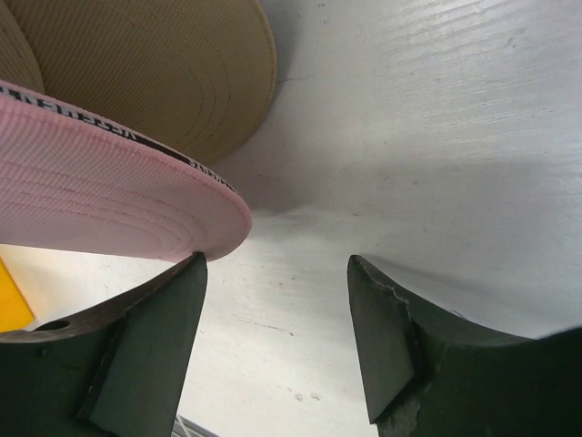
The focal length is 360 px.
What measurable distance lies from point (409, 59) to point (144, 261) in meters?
0.229

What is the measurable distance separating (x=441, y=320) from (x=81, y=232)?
113 mm

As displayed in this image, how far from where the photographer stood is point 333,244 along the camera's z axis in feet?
0.532

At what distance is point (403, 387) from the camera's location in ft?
0.258

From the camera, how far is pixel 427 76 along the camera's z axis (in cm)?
11.2

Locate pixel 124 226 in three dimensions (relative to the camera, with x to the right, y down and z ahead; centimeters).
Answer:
(-5.5, 0.1, 11.6)

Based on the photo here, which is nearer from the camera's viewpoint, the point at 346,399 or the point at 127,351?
the point at 127,351

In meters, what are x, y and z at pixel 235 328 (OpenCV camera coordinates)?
(-0.038, 0.070, 0.238)

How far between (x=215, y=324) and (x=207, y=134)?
151 mm

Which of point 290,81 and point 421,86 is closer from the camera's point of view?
point 421,86

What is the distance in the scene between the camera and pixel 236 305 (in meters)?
0.225

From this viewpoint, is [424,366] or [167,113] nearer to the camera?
[424,366]

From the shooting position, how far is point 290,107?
143 mm

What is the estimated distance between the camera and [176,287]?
0.114 meters

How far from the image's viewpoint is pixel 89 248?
13.9 cm

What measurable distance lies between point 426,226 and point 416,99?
0.152 feet

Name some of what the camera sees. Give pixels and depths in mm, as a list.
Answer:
- tan hat (155, 74): 110 mm

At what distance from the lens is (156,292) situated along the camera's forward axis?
0.329 ft
